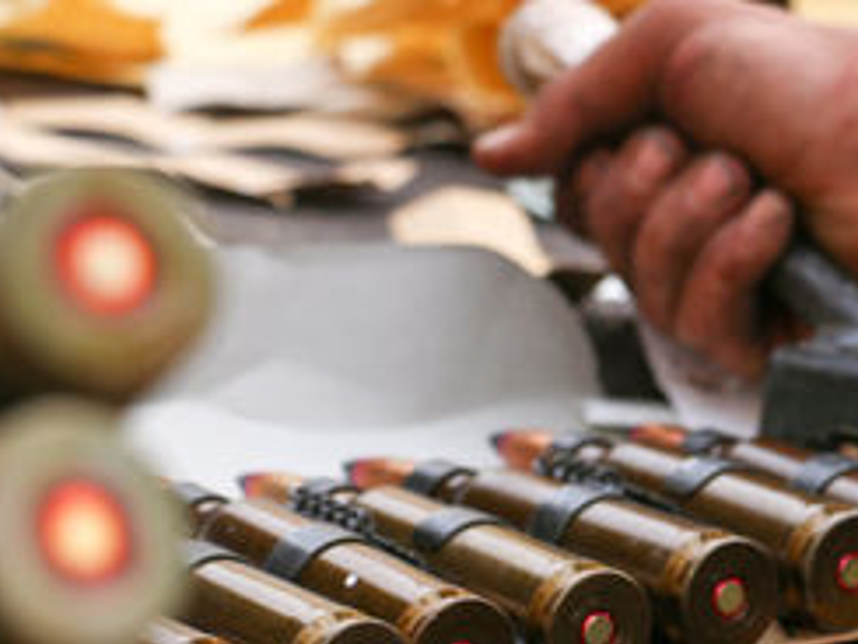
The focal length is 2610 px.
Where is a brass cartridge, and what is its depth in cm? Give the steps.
Location: (628, 540)
Edges: (358, 463), (775, 610)
Span in the image = √((775 − 358)² + (610 − 463)²) = 442 px
Physical span ≈ 10.3 cm
Depth = focal length × physical span / span in the image = 2610 × 10.3 / 442 = 60.8 cm
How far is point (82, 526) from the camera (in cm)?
35.5
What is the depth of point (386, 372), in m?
0.88
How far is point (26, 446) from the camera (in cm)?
35.1
